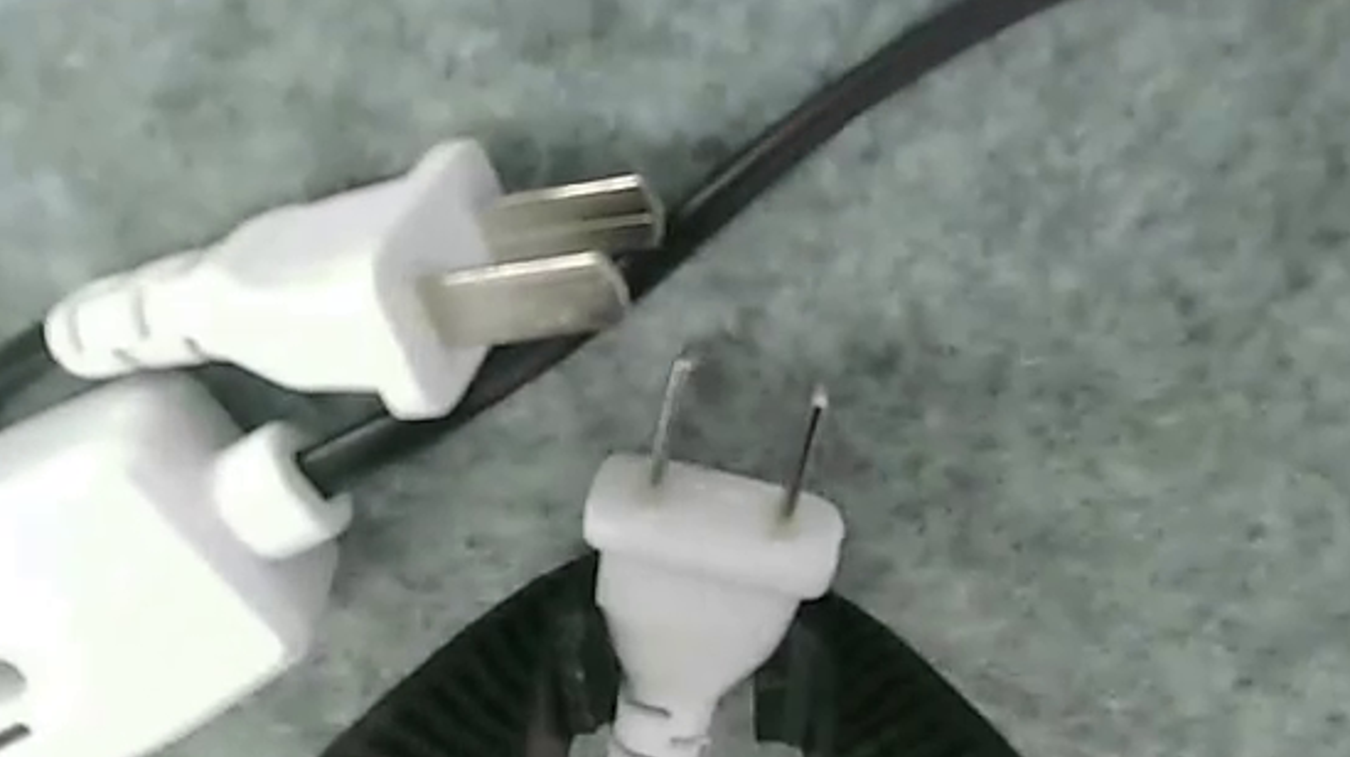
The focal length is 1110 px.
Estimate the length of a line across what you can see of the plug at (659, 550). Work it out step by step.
Real size: about 2.4 cm
Edges: (589, 501), (782, 638)
Size in the image = sqrt((782 - 589)^2 + (638 - 501)^2) = 237 px
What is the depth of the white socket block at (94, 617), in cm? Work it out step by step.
Real size: about 3.2 cm
Edges: (2, 433), (158, 745)
Size in the image = sqrt((158 - 2)^2 + (745 - 433)^2) = 349 px
Depth = focal length * real size / size in the image = 1110 * 3.2 / 349 = 10.2 cm
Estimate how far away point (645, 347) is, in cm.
10.7
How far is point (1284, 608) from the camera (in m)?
0.119
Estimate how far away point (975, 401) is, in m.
0.109
